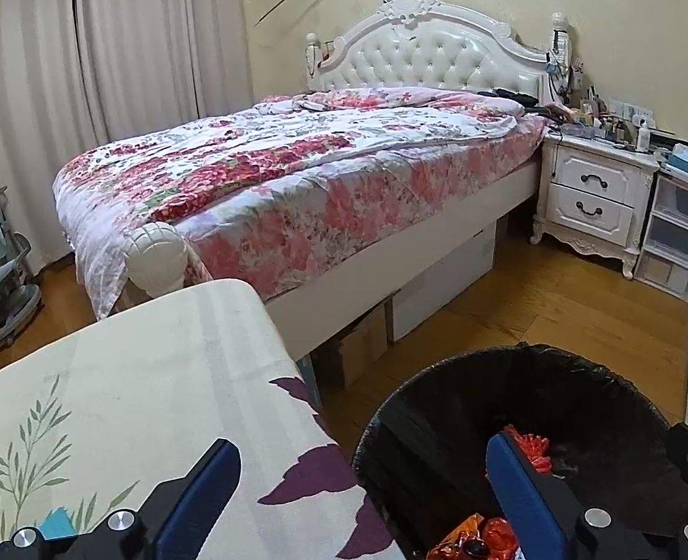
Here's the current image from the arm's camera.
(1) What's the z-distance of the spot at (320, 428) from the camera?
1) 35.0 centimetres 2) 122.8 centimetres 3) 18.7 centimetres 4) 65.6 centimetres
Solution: 3
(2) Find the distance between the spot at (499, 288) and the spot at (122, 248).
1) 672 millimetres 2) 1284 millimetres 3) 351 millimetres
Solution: 2
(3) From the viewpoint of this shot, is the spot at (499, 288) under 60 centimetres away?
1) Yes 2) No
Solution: 2
